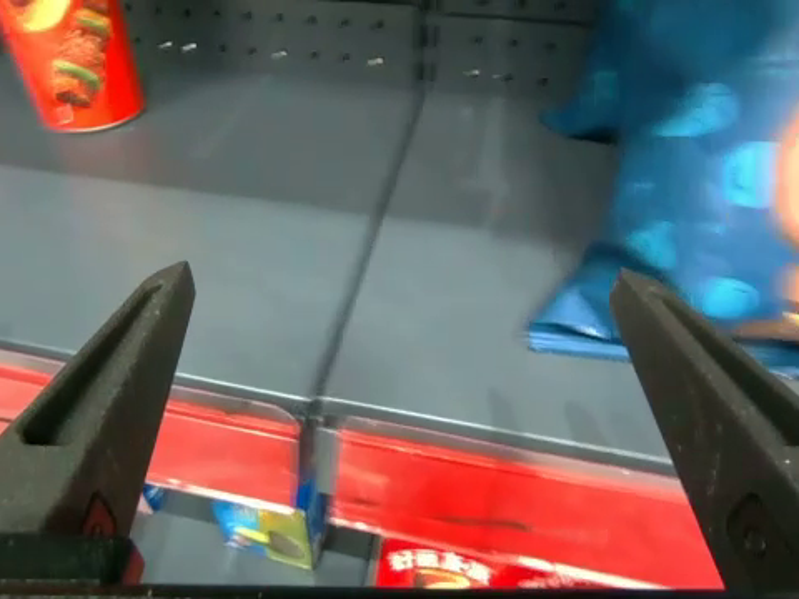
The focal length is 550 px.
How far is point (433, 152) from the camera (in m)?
0.342
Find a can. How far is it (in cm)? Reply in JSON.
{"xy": [64, 34], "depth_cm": 31.7}
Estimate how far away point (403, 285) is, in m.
0.254
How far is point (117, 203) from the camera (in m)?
0.300
